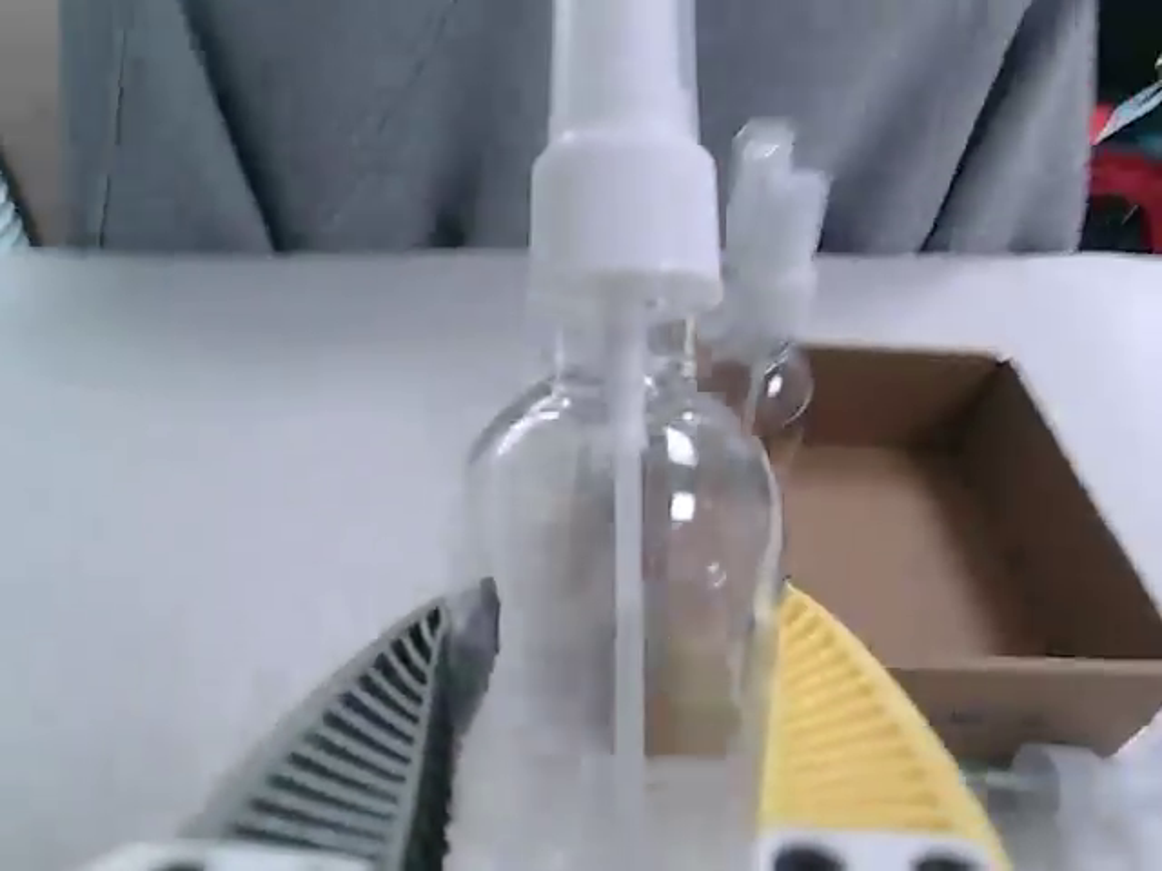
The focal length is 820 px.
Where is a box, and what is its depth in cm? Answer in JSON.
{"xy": [946, 530], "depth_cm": 37.9}
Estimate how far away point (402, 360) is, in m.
0.426
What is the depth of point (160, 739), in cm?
27.2
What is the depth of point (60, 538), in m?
0.331
